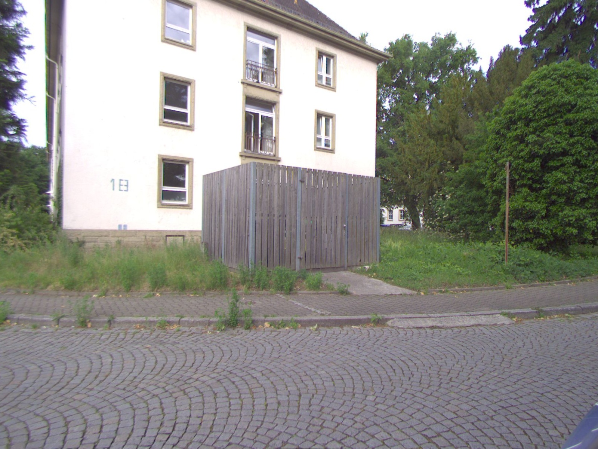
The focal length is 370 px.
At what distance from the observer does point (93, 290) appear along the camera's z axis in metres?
7.56

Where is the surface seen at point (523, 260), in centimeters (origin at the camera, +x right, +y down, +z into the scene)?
(577, 88, 939)

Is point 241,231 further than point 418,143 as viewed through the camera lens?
No

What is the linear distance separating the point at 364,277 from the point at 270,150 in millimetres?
13486

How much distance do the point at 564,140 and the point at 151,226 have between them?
15747 mm

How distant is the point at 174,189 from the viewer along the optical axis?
16896mm

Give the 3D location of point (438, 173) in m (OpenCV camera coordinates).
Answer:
(8.74, -3.07, 23.05)

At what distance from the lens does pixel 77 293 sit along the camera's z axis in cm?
757

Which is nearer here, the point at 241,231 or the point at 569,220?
the point at 241,231

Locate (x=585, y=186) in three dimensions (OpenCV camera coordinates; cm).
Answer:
(921, -116, 1167)

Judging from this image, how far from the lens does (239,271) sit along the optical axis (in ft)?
25.2

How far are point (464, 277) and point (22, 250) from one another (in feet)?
41.2

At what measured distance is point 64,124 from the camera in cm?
1427

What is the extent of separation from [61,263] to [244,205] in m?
4.62

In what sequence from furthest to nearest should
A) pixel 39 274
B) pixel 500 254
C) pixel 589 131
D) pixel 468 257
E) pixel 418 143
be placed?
pixel 418 143 → pixel 589 131 → pixel 468 257 → pixel 500 254 → pixel 39 274

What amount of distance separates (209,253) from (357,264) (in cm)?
412

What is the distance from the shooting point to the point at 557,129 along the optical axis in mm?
11734

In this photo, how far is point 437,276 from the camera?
840 cm

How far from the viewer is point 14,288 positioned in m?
8.02

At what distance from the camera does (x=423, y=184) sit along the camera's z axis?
22545mm

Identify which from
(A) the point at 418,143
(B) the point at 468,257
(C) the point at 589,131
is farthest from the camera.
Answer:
(A) the point at 418,143

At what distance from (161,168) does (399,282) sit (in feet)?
40.1

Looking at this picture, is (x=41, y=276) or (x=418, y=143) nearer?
(x=41, y=276)
